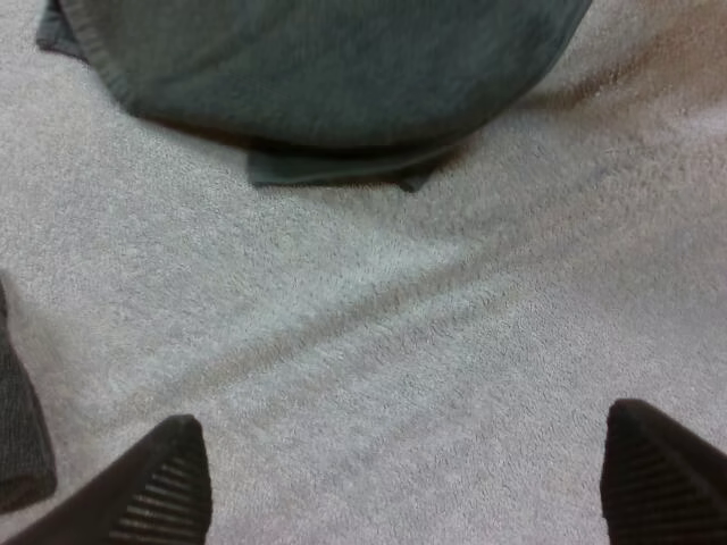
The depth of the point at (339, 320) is 15.2 inches.
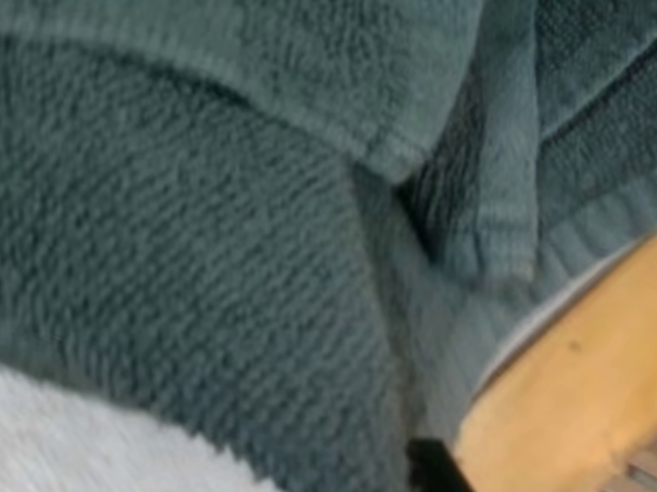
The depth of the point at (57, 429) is 8.3 inches.
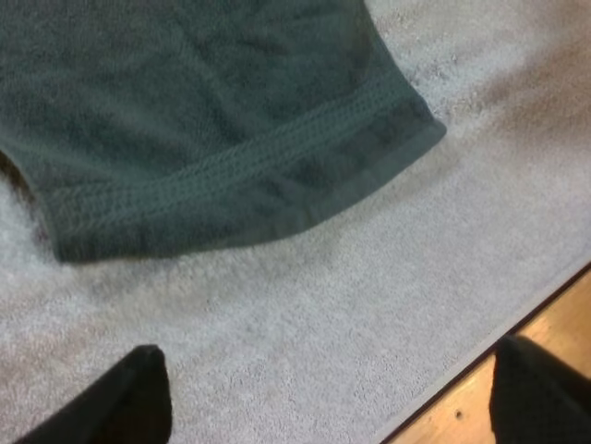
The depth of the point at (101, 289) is 12.1 inches.
